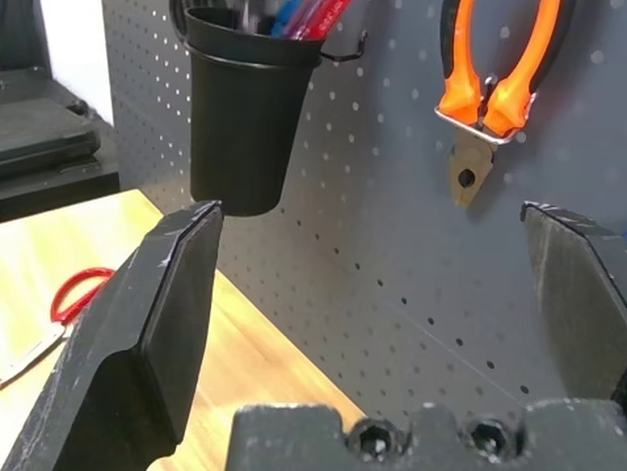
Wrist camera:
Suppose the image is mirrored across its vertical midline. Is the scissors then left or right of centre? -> right
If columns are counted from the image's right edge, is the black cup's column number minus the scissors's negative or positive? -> negative
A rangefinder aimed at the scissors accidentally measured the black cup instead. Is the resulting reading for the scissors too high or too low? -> too low
